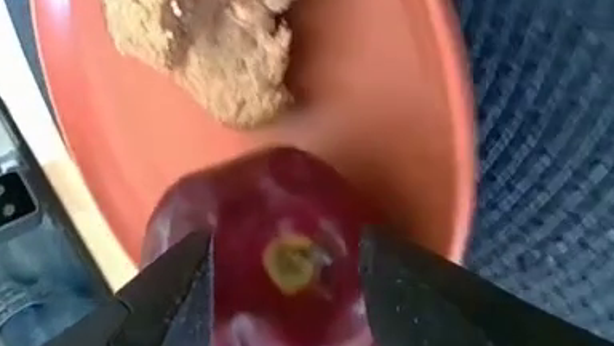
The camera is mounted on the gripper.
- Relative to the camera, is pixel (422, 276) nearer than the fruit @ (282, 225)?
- Yes
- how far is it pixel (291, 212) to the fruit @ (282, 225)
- 0.4 centimetres
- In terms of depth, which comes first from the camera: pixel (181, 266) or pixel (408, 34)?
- Pixel (181, 266)
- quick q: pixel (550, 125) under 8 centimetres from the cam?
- No
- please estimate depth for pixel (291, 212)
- 12.1 centimetres
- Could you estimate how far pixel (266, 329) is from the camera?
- 11.5 centimetres
